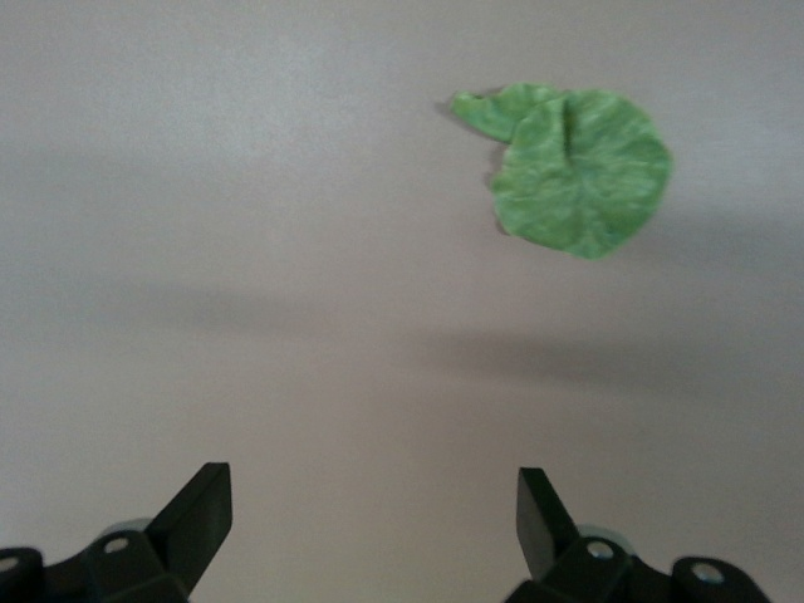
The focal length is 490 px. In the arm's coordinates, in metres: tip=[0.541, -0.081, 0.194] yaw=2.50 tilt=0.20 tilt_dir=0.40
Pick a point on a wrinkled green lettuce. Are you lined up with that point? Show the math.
Wrinkled green lettuce: pixel (579, 182)
Going straight down, the gripper lands at: (419, 319)
Offset right in the image ~ 0.107 m
Offset up in the image ~ 0.097 m
Image right, in the arm's axes = (cos(yaw), sin(yaw)) = (cos(2.50), sin(2.50)) = (-0.801, 0.598)
Image up, in the arm's axes = (-sin(yaw), cos(yaw)) = (-0.598, -0.801)
Move = offset right * image right + offset up * image up = 0.107 * (-0.801, 0.598) + 0.097 * (-0.598, -0.801) = (-0.144, -0.014) m
New position = tip + move = (0.541, -0.081) + (-0.144, -0.014) = (0.397, -0.095) m
Distance to move = sqrt((-0.144)**2 + (-0.014)**2) = 0.145 m
Lined up (within 0.02 m)? 0.145 >= 0.02, so no
